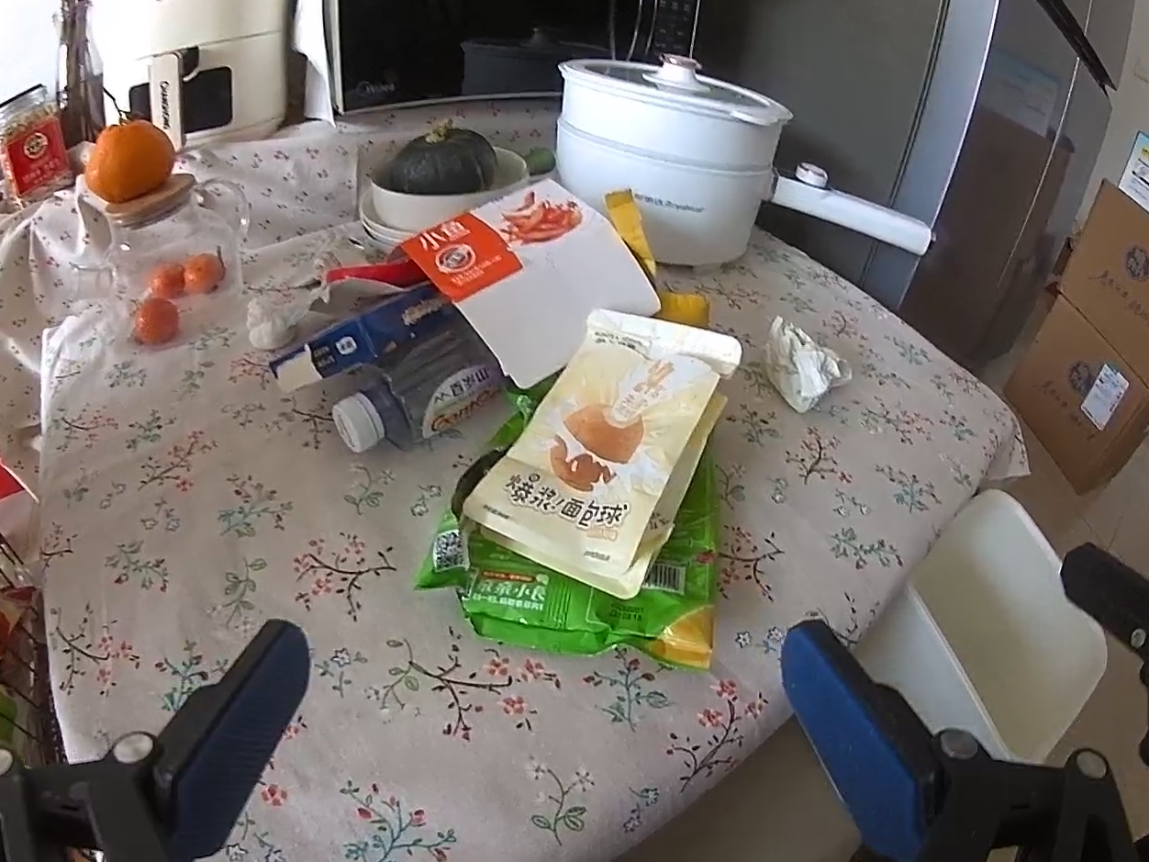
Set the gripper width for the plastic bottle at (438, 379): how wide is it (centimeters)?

5.1 cm

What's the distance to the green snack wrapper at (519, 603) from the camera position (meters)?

0.258 m

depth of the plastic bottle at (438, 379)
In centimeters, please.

31.2 cm

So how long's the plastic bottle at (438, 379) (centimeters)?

10.0 cm

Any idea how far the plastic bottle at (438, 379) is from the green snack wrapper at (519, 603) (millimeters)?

134 mm

